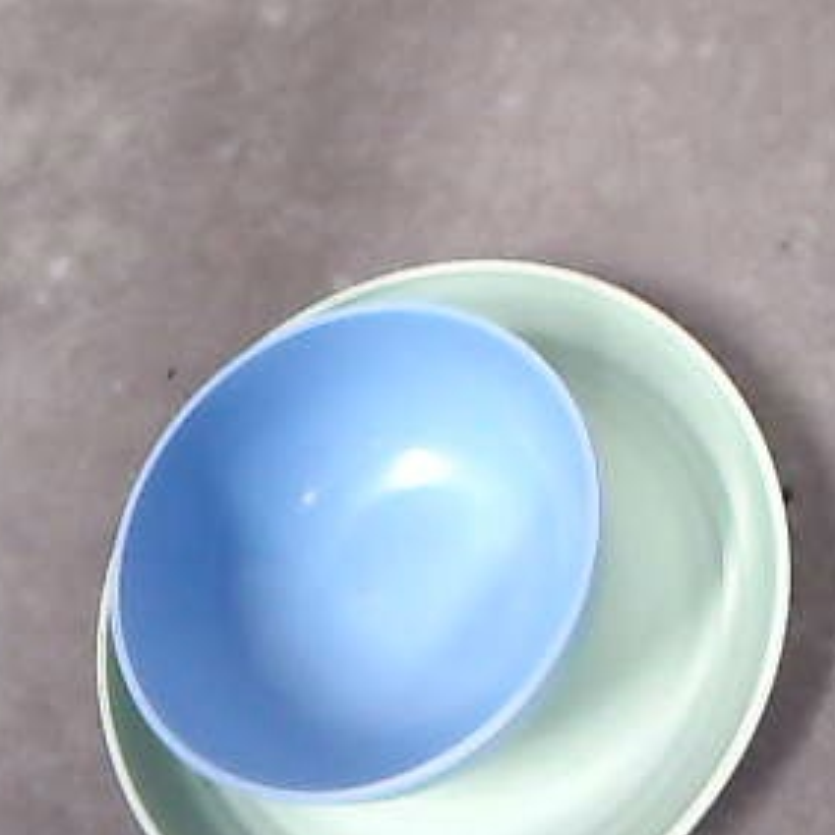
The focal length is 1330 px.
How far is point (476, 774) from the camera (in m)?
0.354
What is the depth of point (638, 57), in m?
0.462
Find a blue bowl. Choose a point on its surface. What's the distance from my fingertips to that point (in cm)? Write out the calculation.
Where the fingertips would meet: at (415, 642), depth ≈ 12.3 cm
Blue bowl: at (358, 550), depth ≈ 39.9 cm
Forward = object depth − fingertip depth = 39.9 − 12.3 = 27.6 cm
Right of the fingertips ≈ -1.5 cm
Down from the fingertips ≈ 3.9 cm
Straight-line distance = √(forward² + right² + down²) = √(27.6² + (-1.5)² + 3.9²) = 27.9 cm
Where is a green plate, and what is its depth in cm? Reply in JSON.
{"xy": [677, 712], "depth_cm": 34.3}
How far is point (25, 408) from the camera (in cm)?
48.1
